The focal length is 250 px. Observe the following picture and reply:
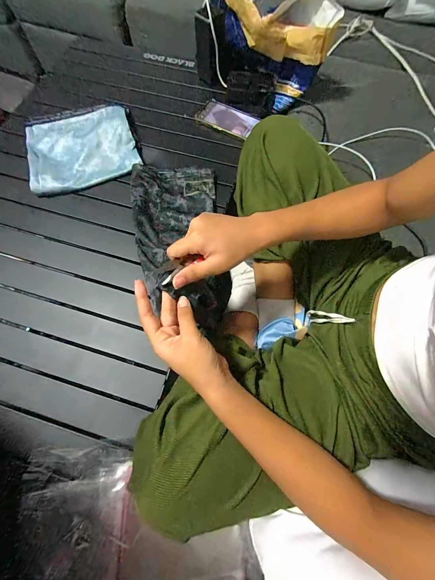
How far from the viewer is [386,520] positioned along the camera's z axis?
228mm

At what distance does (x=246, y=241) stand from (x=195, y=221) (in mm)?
65

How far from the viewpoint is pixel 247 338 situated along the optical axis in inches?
16.98

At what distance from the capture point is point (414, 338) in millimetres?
297

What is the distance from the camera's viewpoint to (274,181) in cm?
41.4

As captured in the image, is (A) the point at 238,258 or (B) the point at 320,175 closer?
(A) the point at 238,258

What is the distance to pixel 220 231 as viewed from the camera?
0.29m

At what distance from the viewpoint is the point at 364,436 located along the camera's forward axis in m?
0.34

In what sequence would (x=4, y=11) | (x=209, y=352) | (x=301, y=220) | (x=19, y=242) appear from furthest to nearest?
(x=4, y=11), (x=19, y=242), (x=301, y=220), (x=209, y=352)

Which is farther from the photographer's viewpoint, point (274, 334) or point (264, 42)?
point (264, 42)

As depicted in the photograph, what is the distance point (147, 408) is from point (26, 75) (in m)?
1.81

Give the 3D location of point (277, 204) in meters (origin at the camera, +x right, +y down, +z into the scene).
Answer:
(0.102, -0.144, 0.426)

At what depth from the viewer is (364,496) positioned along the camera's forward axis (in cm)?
24.6

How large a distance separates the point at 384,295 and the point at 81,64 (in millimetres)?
1628

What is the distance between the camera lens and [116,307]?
1.510 feet

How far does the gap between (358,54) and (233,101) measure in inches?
18.73

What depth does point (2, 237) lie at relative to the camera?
1.640 ft

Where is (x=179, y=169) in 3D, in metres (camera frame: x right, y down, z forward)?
(-0.085, -0.267, 0.560)

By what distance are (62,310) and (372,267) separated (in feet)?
1.77

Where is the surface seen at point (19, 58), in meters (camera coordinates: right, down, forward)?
(-0.965, -1.128, 1.229)

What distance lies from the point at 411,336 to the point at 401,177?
0.20m

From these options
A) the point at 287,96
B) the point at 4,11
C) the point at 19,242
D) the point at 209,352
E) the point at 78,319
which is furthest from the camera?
the point at 4,11
